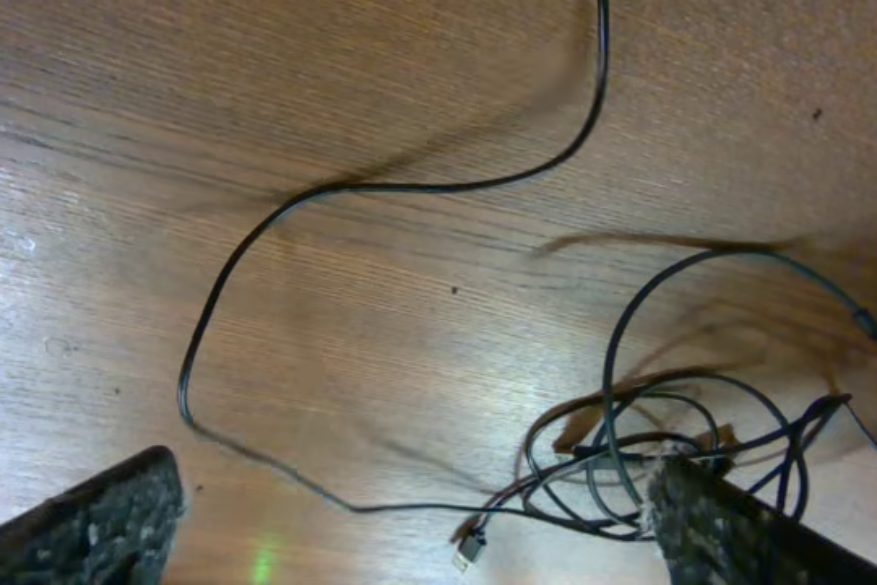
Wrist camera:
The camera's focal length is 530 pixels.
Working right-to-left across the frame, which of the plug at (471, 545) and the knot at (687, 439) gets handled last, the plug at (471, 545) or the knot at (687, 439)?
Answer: the plug
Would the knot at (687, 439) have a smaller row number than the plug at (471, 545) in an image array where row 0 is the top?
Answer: yes
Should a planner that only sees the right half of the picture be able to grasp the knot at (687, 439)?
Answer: yes
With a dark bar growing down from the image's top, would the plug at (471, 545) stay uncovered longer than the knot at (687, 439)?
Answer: yes
